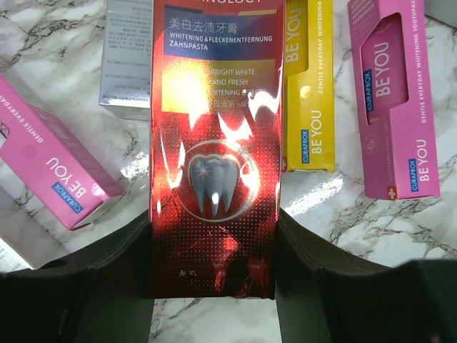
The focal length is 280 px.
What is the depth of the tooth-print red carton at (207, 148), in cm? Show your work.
True size ≈ 5.2 cm
Edges: (150, 147), (281, 150)
Size in pixels = √((281 - 150)² + (150 - 147)²) = 131 px
Distance = focal length · true size / size in pixels = 280 · 5.2 / 131 = 11.1 cm
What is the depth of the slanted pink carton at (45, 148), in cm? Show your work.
True size ≈ 4.4 cm
Edges: (17, 175), (68, 129)
Size in pixels = √((68 - 17)² + (175 - 129)²) = 69 px
Distance = focal length · true size / size in pixels = 280 · 4.4 / 69 = 17.9 cm
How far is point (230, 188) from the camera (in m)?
0.112
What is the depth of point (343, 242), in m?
0.221
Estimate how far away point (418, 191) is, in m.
0.188
